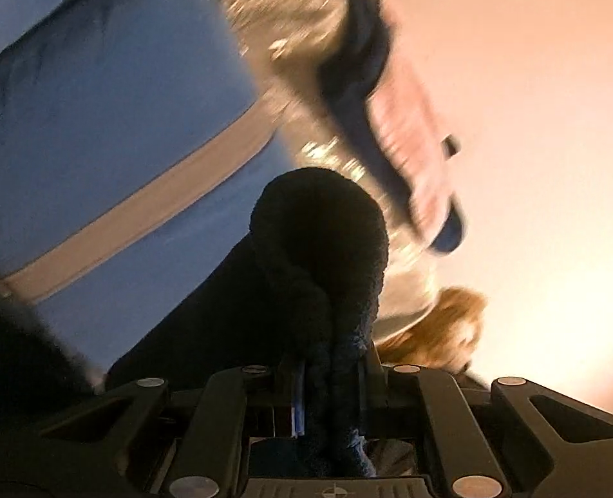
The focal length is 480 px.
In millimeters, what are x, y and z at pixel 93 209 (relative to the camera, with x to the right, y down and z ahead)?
(-196, -36, 404)

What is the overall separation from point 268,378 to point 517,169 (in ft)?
3.11

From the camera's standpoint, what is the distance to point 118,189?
405 mm

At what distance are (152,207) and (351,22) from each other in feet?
1.01

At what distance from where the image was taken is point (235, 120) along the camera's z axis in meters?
0.44

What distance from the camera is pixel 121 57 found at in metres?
0.34

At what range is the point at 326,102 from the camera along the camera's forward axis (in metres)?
0.54

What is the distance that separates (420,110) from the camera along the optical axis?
58.7 centimetres

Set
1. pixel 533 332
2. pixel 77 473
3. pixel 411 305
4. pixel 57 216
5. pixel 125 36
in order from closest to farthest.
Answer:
1. pixel 77 473
2. pixel 125 36
3. pixel 57 216
4. pixel 411 305
5. pixel 533 332

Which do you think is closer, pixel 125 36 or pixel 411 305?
pixel 125 36

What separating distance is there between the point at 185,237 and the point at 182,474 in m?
0.42

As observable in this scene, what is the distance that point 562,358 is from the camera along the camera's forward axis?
1.53 m

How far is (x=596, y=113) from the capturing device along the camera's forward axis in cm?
84.4

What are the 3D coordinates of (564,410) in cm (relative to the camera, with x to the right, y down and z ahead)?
(5.0, 3.2, 7.8)

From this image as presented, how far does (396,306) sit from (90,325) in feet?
1.86

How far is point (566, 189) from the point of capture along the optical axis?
97.6 cm

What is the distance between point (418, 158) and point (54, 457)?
1.935 ft

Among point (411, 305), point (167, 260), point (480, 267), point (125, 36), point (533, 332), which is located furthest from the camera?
point (533, 332)

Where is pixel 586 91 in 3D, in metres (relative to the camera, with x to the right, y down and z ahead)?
(0.567, -0.321, 0.804)

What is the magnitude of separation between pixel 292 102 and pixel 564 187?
0.74m

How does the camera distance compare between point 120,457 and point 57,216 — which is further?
point 57,216

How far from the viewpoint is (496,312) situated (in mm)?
1229

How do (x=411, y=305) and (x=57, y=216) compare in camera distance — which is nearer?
(x=57, y=216)
